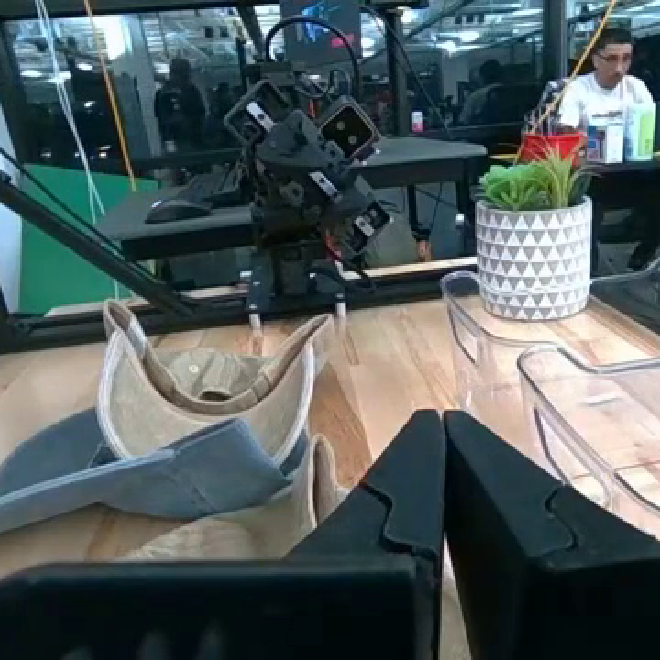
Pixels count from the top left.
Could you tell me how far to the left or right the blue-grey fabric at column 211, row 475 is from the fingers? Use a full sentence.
To be in line with the blue-grey fabric at column 211, row 475, the fingertips should slide 118 millimetres to the left.
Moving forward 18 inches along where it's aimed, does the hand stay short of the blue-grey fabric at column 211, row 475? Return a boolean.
false
